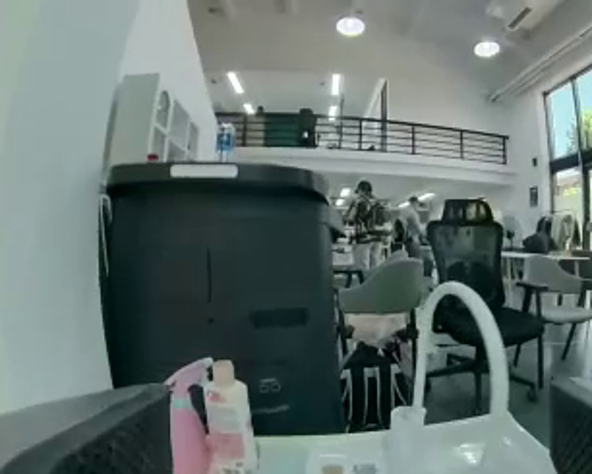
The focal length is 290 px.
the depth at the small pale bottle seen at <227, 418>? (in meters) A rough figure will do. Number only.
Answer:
0.4
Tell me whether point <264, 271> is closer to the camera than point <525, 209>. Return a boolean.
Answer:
true
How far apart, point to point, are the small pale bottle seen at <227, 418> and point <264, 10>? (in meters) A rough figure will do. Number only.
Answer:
6.3
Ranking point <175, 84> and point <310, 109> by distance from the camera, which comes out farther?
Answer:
point <310, 109>
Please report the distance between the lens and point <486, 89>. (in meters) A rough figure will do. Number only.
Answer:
5.2
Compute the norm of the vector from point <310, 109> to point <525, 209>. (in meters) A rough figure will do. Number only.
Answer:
5.1
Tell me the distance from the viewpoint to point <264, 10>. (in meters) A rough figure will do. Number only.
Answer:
4.8
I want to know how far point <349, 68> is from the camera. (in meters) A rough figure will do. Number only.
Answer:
5.2
